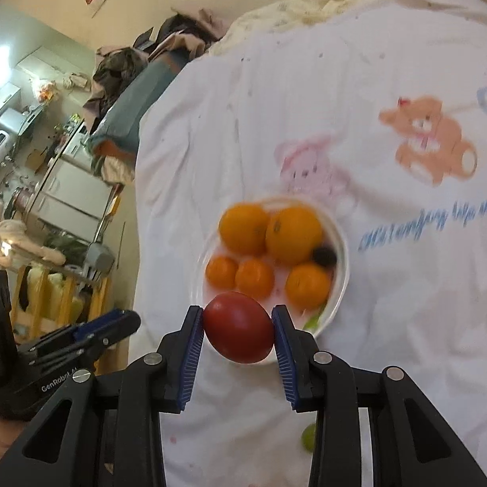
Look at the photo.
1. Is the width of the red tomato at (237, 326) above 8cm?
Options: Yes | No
No
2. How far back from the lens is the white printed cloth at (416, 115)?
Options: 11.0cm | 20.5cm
20.5cm
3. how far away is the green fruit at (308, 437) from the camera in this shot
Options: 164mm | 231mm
164mm
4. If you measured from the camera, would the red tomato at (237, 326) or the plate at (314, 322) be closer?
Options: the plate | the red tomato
the red tomato
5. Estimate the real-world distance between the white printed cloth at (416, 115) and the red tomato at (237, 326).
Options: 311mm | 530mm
311mm
